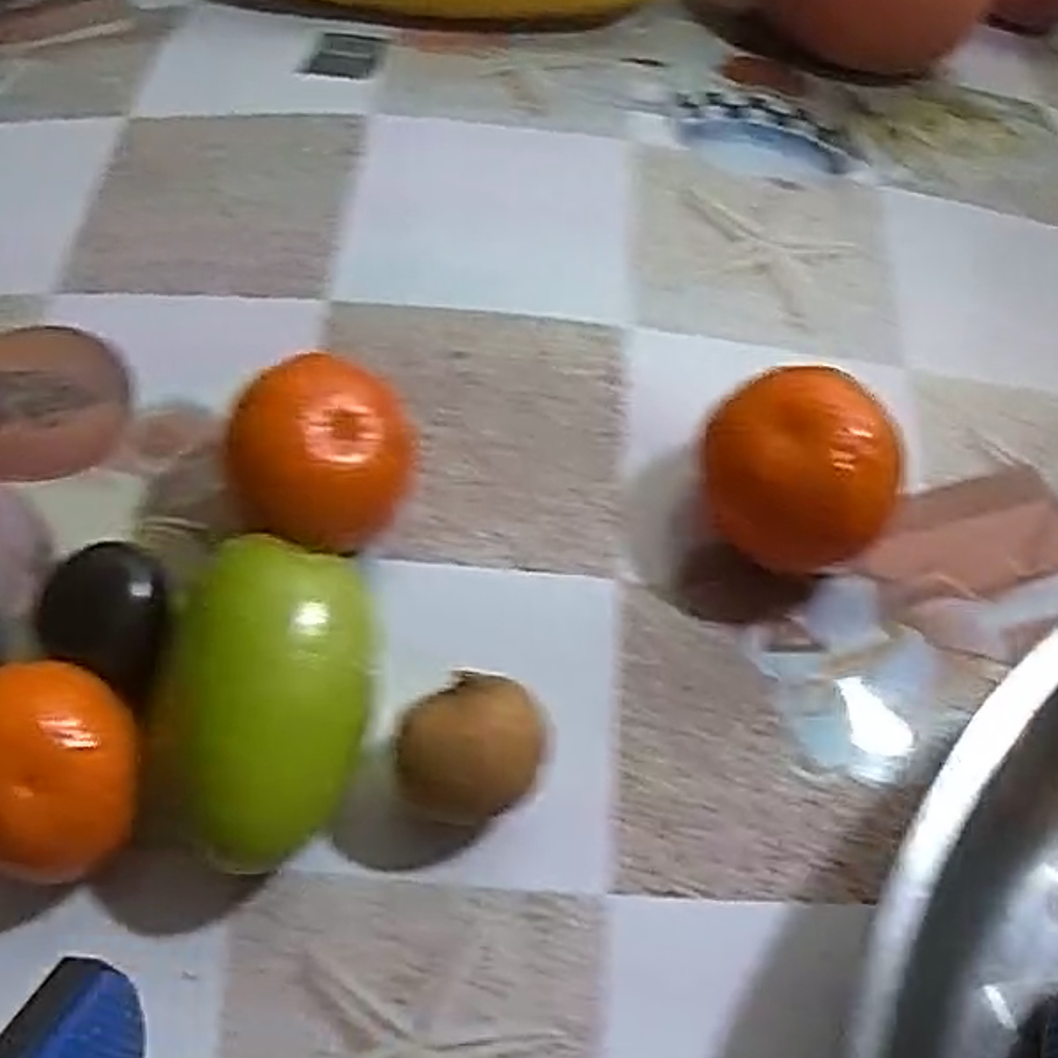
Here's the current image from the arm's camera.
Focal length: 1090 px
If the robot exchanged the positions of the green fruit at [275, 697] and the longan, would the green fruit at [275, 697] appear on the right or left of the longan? right
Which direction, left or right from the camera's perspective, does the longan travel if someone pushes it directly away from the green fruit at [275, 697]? right
